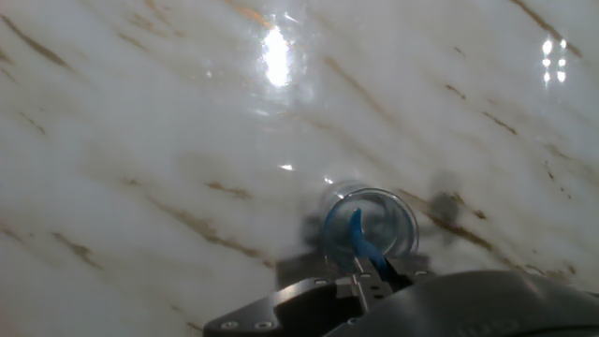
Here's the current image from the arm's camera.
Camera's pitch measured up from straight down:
6 degrees
